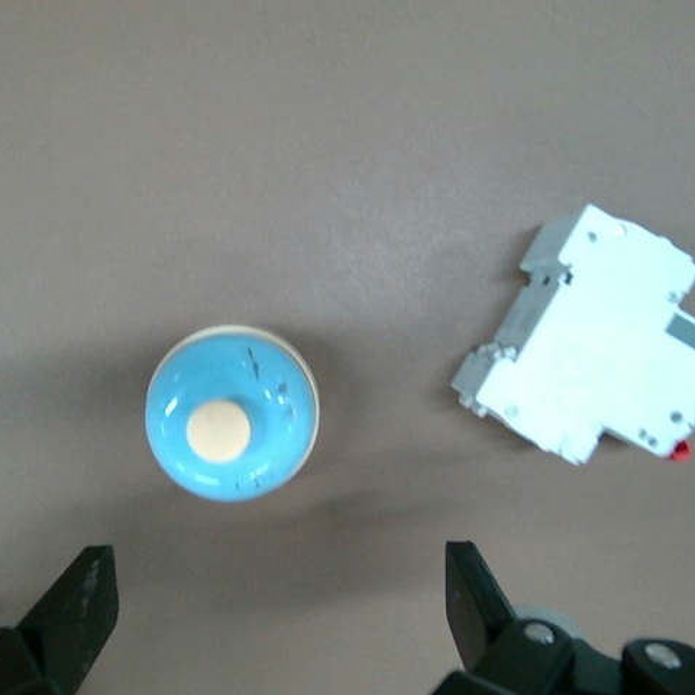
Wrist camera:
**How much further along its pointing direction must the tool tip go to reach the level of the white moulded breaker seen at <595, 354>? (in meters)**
0.022 metres.

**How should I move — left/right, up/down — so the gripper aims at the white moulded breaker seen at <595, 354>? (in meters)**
0.101 metres right, 0.056 metres up.

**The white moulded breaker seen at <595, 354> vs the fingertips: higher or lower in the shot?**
Higher.

